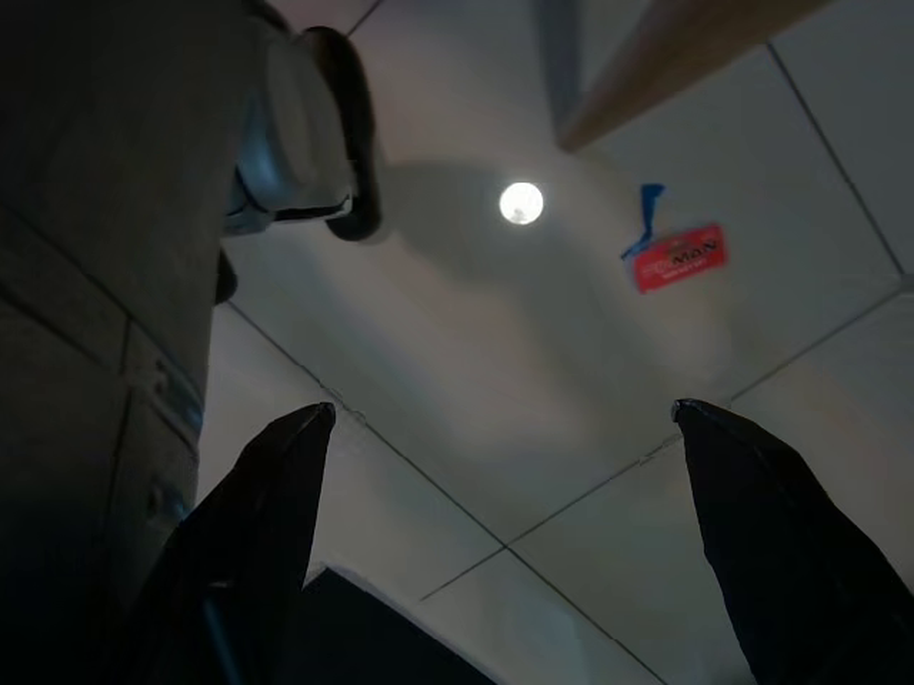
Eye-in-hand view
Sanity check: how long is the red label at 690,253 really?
About 0.095 metres.
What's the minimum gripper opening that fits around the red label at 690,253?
About 0.046 metres.
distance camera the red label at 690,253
About 0.595 metres.
